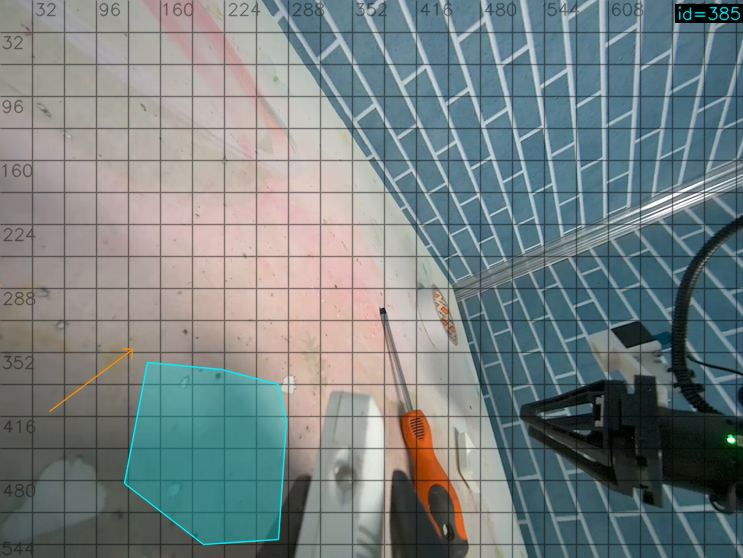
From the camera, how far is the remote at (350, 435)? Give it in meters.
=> roughly 0.084 m
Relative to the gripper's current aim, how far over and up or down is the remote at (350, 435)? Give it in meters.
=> 0.001 m right; 0.021 m up
